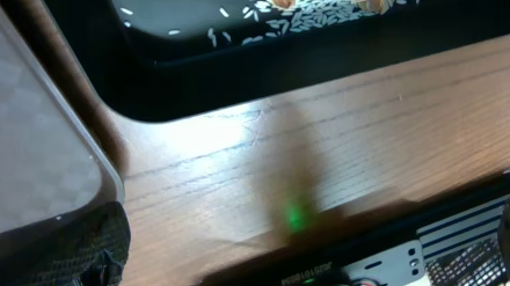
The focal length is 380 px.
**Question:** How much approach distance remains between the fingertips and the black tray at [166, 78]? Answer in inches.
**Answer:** 4.5 inches

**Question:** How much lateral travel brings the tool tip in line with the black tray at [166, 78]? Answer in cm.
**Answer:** 7.6 centimeters left

